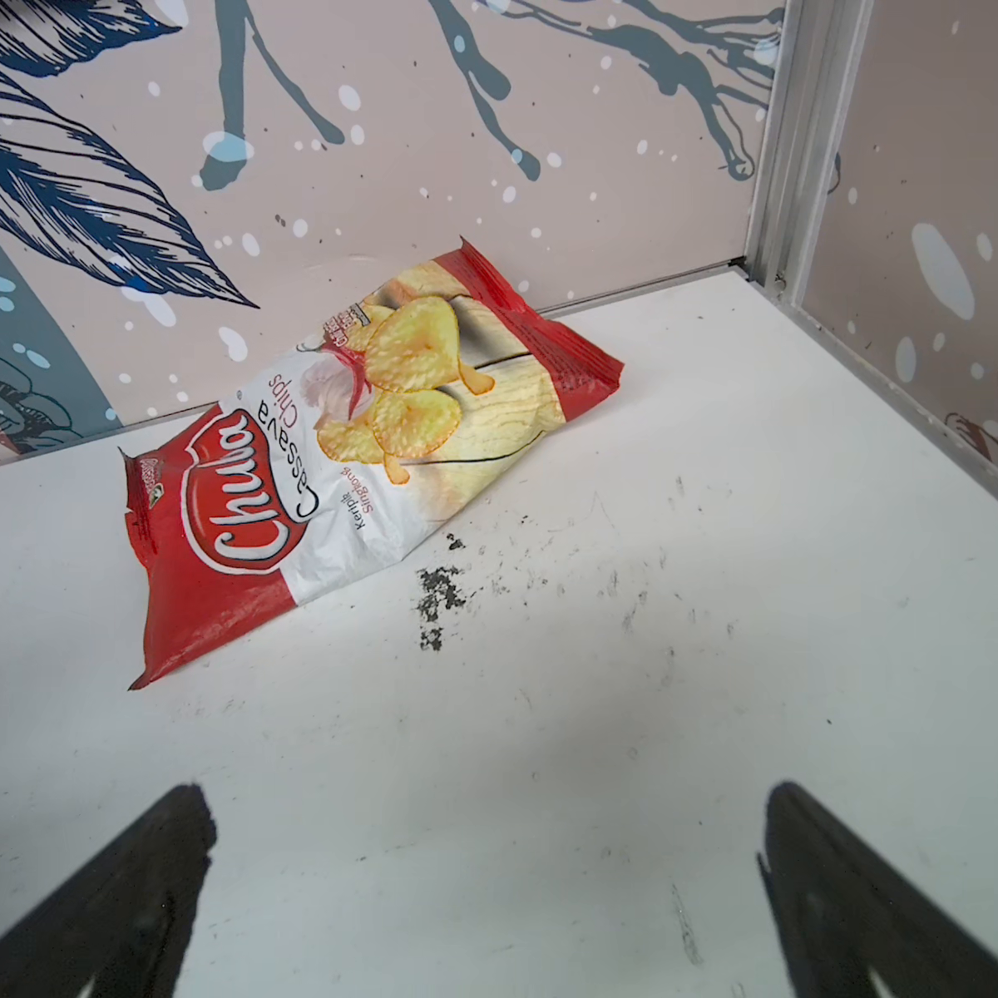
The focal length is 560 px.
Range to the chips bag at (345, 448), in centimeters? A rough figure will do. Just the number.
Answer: 30
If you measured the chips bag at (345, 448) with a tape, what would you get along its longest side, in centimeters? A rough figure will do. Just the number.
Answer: 26
